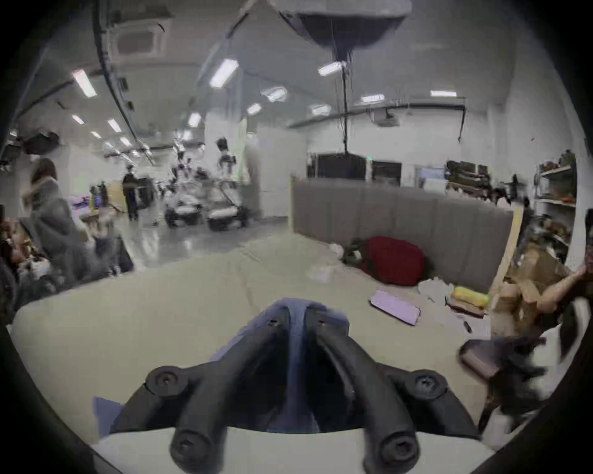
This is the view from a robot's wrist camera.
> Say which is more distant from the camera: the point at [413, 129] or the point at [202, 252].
point at [413, 129]
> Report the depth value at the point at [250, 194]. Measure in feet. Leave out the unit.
11
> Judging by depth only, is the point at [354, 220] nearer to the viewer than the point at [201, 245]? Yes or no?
yes
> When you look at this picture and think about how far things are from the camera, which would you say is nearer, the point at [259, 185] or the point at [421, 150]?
point at [259, 185]
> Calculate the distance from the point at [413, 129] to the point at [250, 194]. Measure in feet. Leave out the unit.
18
